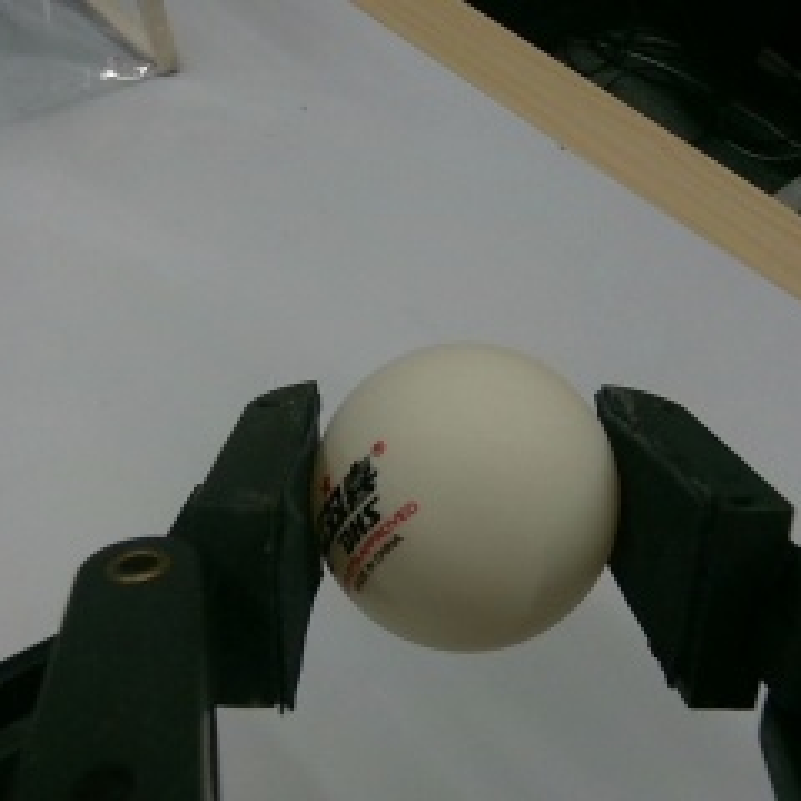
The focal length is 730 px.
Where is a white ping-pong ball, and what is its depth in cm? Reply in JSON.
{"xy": [465, 465], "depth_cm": 8.0}
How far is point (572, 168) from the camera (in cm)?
32.8
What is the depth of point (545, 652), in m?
0.195
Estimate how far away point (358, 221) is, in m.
0.285
